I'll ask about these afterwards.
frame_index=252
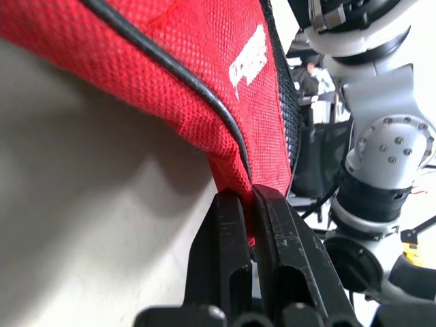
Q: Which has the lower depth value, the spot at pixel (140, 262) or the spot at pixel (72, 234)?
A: spot at pixel (72, 234)
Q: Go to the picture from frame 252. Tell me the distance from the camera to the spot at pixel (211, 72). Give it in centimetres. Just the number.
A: 7
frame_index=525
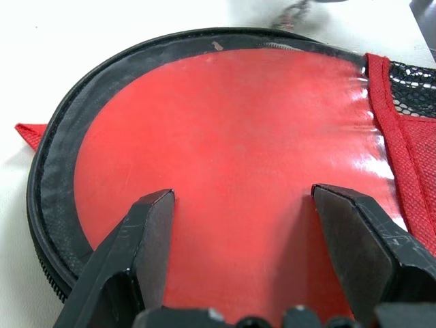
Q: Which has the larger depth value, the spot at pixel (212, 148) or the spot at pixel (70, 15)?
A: spot at pixel (70, 15)
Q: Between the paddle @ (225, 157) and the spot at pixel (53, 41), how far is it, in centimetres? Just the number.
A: 17
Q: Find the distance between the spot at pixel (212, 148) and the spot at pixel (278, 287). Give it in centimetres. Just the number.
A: 6
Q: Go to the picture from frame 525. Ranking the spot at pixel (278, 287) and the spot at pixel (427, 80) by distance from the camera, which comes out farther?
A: spot at pixel (427, 80)
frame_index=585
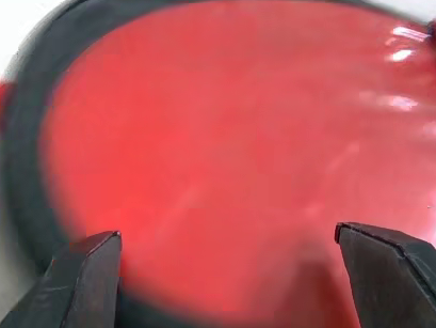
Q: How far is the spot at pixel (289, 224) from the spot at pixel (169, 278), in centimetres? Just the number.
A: 4
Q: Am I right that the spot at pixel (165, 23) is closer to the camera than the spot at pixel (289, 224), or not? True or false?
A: False.
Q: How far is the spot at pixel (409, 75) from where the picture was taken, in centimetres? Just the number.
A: 17
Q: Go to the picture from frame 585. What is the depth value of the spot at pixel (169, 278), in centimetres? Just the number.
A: 10
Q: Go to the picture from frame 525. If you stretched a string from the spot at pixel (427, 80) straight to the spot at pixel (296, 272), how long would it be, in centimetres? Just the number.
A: 13
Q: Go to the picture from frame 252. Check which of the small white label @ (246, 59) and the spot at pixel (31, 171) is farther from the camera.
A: small white label @ (246, 59)
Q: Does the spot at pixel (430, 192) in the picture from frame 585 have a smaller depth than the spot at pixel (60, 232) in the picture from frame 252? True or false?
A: False.
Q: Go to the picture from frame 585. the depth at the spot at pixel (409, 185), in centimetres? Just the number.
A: 14
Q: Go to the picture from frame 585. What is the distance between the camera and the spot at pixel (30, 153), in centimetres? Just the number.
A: 12
